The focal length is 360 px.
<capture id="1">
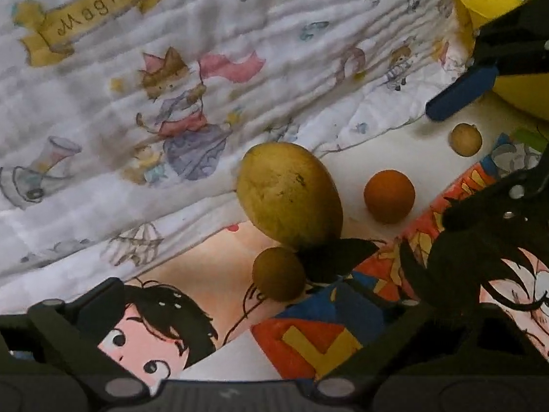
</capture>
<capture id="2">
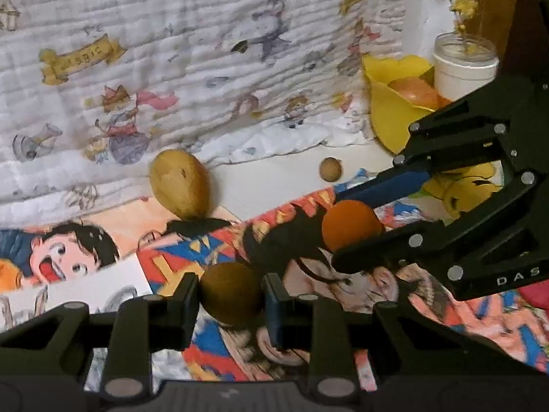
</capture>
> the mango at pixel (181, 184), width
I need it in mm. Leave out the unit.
55
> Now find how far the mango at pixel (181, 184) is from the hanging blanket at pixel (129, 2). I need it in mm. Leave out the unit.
163
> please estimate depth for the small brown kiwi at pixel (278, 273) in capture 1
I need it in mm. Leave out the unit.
181
